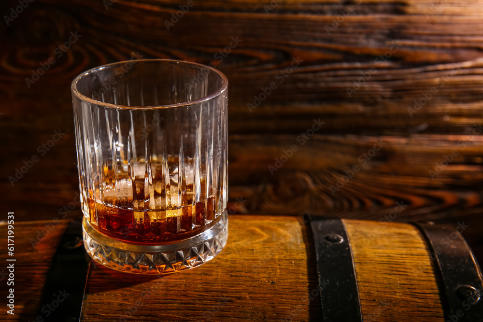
Along the viewing direction, how far away is the glass base at (x=156, y=251), in centimetres? A rough figure will do. Say it as you would aloud.
Answer: Thirty-nine centimetres.
Estimate depth: the amber liquid. Give it in centimetres. A rough figure will do. Say it as you would aloud.
Answer: Thirty-eight centimetres.
camera to the whiskey glass distance pls
Give it in centimetres. A rough figure will do. Say it as you would aloud.
Answer: Forty centimetres.
Estimate the distance between the camera and point (x=291, y=227). Give it in centimetres. A rough figure will do. Say it as you would aloud.
Answer: Forty-four centimetres.
Give me the range from the camera to point (x=183, y=246). Give it in centimetres. A rough figure will do. Say it as you would aloud.
Answer: Thirty-nine centimetres.
how far apart the amber liquid at (x=149, y=217) and the whiskey glass at (x=152, y=163)
Give it in centimetres. A rough figure will do. Say it as you would aloud.
Answer: Three centimetres.
